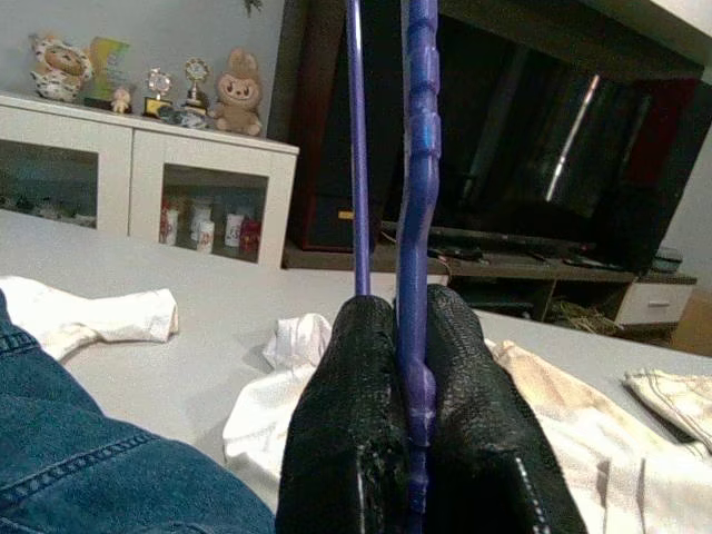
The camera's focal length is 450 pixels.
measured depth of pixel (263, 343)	50 centimeters.
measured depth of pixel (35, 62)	114 centimeters.
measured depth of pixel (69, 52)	117 centimeters.
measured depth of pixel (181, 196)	111 centimeters.
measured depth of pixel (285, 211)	117 centimeters.
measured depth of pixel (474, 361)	7 centimeters.
